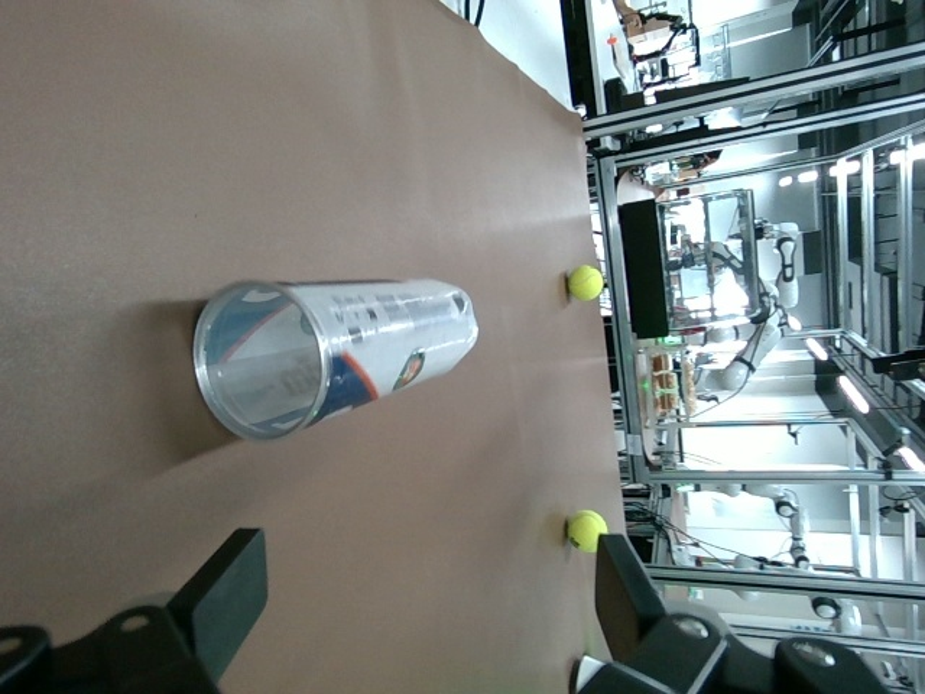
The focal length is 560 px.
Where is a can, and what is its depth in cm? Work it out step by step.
Pixel: (252, 354)
Edges: (335, 284), (337, 414)
Size in the image = sqrt((337 - 335)^2 + (414 - 284)^2) = 130 px
True size: about 6.6 cm
Distance = focal length * true size / size in the image = 560 * 6.6 / 130 = 28.4 cm
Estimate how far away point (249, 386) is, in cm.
29.4
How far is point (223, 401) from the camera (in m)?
0.28
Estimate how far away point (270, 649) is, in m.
0.30
